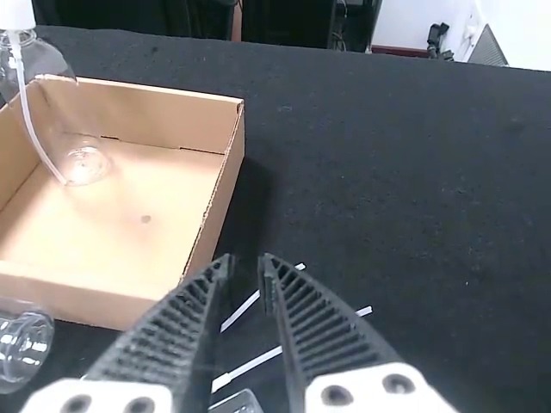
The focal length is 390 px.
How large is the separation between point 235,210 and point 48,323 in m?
0.12

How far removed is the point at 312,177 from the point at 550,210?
0.16 meters

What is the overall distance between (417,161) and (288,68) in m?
0.14

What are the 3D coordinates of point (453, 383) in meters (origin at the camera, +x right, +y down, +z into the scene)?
(0.093, 0.092, 0.200)

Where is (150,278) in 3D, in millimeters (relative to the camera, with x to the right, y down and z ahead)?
(-71, 44, 230)

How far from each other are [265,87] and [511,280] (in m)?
0.24

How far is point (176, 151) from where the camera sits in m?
0.29

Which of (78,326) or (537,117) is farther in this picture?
(537,117)

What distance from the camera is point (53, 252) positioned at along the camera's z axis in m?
0.24

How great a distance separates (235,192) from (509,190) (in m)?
0.19

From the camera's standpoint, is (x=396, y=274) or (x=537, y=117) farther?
(x=537, y=117)

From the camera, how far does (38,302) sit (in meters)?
0.20

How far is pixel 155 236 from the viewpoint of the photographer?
0.25 meters

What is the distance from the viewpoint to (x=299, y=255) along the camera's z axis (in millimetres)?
243

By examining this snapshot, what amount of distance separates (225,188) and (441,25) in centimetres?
166.1

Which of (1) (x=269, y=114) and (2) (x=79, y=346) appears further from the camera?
(1) (x=269, y=114)

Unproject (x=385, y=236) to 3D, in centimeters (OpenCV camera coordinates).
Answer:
(7.4, 2.2, 25.3)

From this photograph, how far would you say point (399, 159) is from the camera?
0.30m

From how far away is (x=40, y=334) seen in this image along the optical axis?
0.20 m

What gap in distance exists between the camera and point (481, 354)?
0.21 m

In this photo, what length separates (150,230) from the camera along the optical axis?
250 mm
